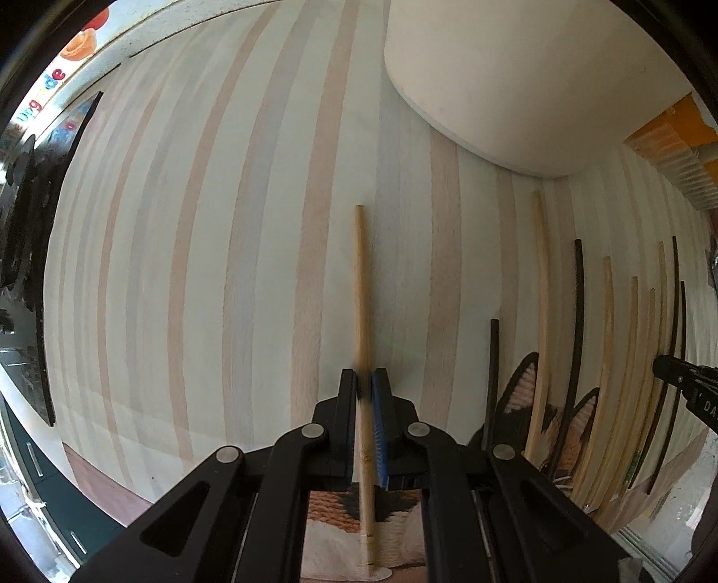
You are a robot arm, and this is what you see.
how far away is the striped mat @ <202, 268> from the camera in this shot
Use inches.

5.1

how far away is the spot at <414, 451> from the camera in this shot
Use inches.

2.7

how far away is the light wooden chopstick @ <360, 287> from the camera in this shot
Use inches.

5.0

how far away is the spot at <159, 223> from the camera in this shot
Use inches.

5.1

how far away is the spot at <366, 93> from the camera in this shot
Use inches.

5.2

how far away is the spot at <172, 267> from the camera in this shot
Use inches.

5.1

